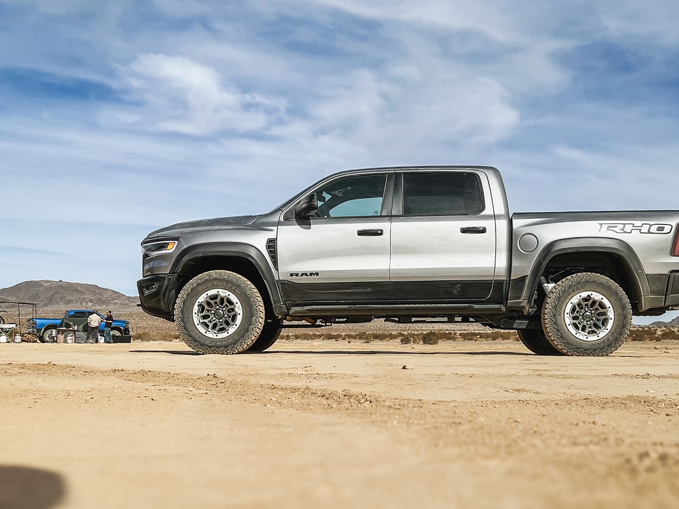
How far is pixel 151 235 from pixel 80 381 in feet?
14.2

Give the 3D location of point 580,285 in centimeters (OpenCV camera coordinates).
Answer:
(270, 35, 750)

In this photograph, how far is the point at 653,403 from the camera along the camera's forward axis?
318 cm

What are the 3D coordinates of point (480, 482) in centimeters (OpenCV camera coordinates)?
(30, 49, 144)

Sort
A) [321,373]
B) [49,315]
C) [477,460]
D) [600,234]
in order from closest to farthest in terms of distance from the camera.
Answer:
[477,460] → [321,373] → [600,234] → [49,315]

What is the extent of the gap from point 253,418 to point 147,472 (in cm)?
101

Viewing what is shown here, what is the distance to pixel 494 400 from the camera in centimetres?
336

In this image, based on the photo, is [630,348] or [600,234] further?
[630,348]

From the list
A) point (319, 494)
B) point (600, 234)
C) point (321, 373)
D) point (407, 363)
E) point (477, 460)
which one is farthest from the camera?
point (600, 234)

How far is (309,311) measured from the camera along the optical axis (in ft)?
25.7

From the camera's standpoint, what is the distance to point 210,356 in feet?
23.9

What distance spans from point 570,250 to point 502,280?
2.67ft

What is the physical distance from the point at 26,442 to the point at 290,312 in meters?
5.87

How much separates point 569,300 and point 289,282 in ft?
10.3

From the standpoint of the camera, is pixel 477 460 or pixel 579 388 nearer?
pixel 477 460

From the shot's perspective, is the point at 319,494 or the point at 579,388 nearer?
the point at 319,494

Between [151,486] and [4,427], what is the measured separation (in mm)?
1122

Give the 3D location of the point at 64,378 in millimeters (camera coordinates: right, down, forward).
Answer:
(-1784, 811, 4612)

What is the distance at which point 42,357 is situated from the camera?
7371mm

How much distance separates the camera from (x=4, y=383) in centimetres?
425

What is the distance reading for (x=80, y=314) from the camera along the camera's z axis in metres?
33.8

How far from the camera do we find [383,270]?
24.9 ft

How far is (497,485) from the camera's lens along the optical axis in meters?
1.41
